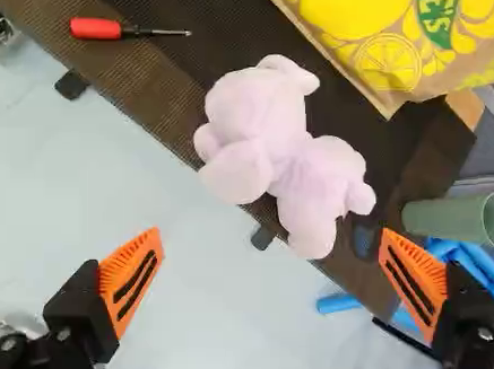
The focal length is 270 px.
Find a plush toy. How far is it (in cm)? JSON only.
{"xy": [258, 113], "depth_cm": 27.4}
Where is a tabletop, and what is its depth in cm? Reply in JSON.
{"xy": [170, 84], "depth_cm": 41.9}
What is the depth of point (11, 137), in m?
0.83
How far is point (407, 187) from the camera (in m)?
0.56
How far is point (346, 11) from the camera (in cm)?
44.5
